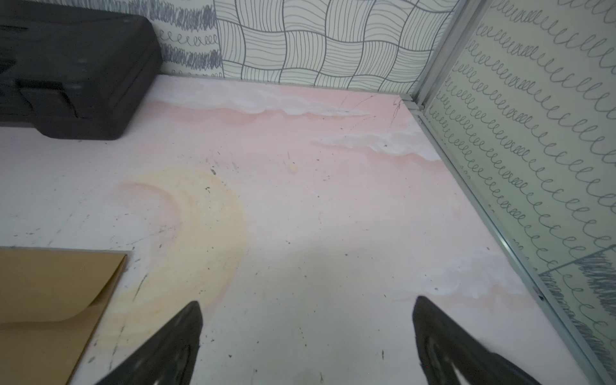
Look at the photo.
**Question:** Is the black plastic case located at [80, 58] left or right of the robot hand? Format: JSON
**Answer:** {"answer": "left"}

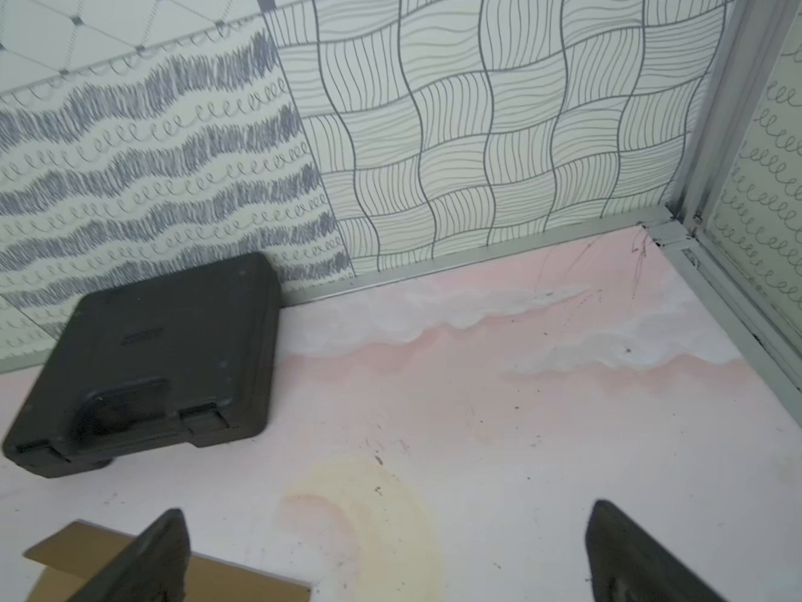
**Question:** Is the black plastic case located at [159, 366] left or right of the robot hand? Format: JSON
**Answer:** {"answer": "left"}

